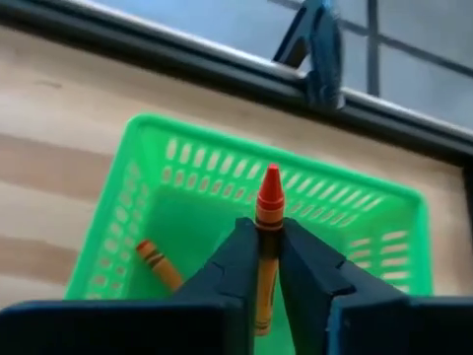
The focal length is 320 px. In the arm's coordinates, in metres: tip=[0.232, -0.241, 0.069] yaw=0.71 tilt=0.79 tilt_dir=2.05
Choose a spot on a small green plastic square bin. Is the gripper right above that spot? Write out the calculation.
Small green plastic square bin: at (217, 208)
Where the gripper would land: (272, 231)
Gap right in the picture ≈ -0.007 m
Gap up in the picture ≈ 0.031 m
Picture right, in the arm's axes = (cos(yaw), sin(yaw)) = (cos(0.71), sin(0.71)) = (0.758, 0.652)
Picture up, in the arm's axes = (-sin(yaw), cos(yaw)) = (-0.652, 0.758)
Move = gap right · picture right + gap up · picture up = -0.007 · (0.758, 0.652) + 0.031 · (-0.652, 0.758) = (-0.026, 0.019) m
Target = tip + move = (0.232, -0.241) + (-0.026, 0.019) = (0.206, -0.222) m
Distance to move = √((-0.026)² + 0.019²) = 0.032 m
Lined up (within 0.02 m)? 0.032 ≥ 0.02, so no
